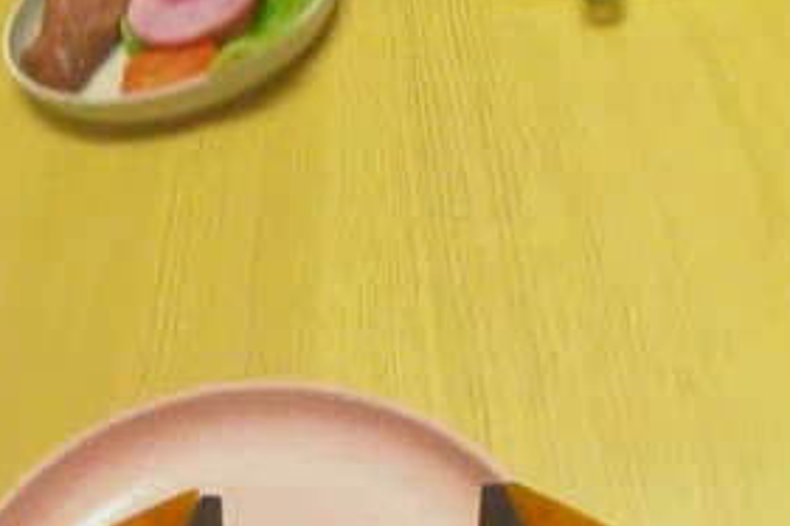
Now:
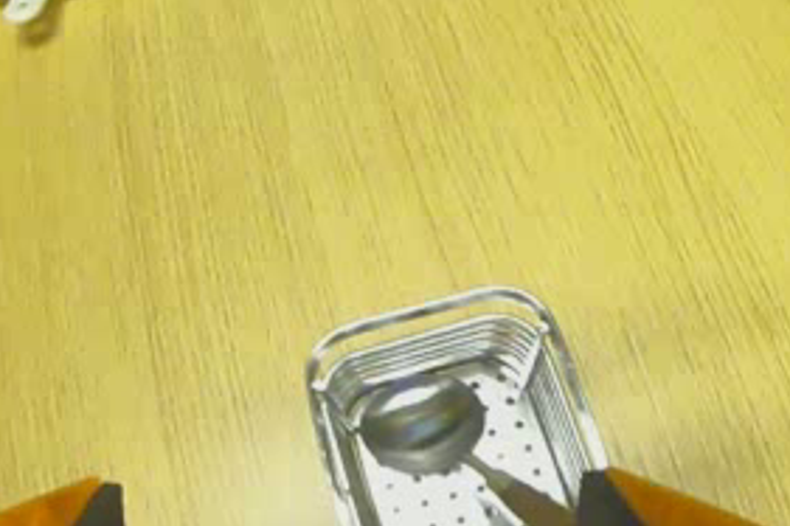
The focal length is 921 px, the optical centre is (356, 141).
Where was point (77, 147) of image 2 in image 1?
[682, 119]
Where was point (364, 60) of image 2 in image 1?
out of view
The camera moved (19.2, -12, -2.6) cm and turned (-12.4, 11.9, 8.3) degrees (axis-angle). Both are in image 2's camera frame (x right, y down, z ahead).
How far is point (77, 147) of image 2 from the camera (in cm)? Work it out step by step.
Same point in image 1: (682, 119)
Lens distortion: too large to triangulate
Depth ~ 43.9 cm
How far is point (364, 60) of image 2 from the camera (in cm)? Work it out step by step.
Same point in image 1: out of view, so can't triangulate
Depth ~ 44.5 cm
